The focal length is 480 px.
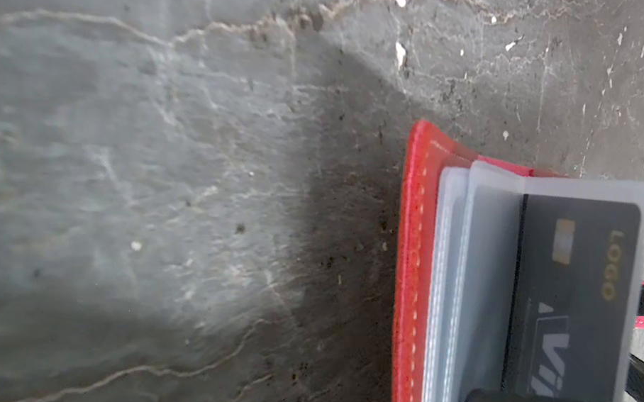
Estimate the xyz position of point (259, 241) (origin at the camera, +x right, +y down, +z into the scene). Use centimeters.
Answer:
(-1.1, 0.8, 9.8)

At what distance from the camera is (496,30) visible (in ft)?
0.47

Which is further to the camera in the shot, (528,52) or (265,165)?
(528,52)

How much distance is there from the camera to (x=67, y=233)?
0.08 m

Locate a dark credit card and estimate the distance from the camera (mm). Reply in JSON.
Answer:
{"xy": [570, 304], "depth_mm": 117}

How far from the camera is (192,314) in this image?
9.0 cm

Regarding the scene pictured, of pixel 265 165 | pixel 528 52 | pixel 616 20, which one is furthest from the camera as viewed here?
pixel 616 20

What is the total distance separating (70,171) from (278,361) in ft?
0.17

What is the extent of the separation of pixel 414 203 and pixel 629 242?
0.193ft

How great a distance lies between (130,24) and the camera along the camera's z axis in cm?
8.2

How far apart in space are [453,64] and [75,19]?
90 mm

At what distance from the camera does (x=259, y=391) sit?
0.10m

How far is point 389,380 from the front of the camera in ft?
0.41

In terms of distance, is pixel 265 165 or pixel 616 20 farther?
pixel 616 20

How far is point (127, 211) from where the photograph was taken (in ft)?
0.27

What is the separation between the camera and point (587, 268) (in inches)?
4.42

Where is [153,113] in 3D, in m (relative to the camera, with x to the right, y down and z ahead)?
(-0.026, -0.012, 0.084)

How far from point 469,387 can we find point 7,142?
10.1cm
